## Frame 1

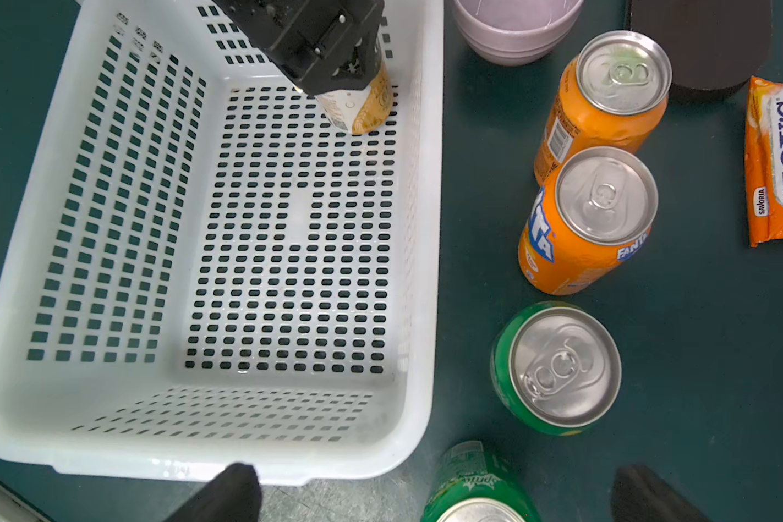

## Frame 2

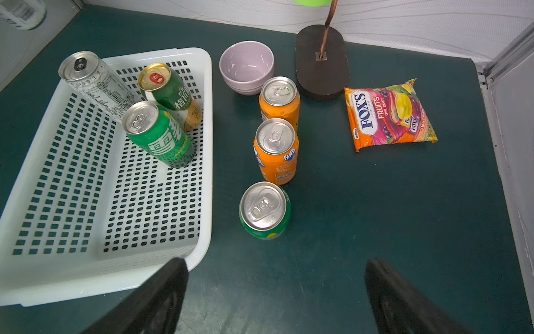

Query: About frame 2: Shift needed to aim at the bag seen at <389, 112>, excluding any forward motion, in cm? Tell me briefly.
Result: The move is 23.6 cm to the right and 0.5 cm up.
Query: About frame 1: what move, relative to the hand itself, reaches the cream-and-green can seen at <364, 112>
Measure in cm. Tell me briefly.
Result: 5.7 cm to the left, 6.4 cm up and 28.7 cm forward.
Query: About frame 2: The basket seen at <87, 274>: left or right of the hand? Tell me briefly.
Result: My answer: left.
